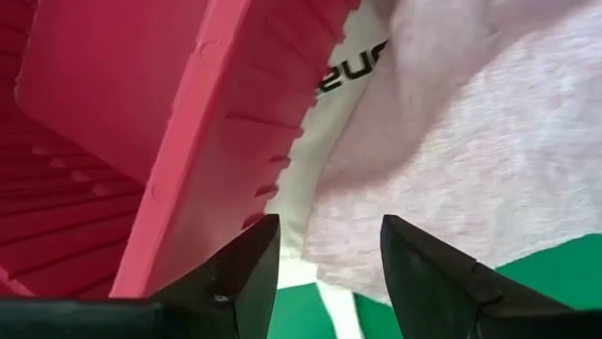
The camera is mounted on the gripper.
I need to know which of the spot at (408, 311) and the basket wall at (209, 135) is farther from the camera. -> Farther: the basket wall at (209, 135)
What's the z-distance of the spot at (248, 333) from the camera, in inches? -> The camera is 2.7 in from the spot at (248, 333).
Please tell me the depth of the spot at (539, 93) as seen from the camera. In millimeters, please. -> The spot at (539, 93) sits about 210 mm away.
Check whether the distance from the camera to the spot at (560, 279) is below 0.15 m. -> no
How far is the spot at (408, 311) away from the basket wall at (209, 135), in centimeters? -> 10.3 cm or so.
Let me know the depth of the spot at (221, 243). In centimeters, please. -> I'd estimate 27.1 cm.
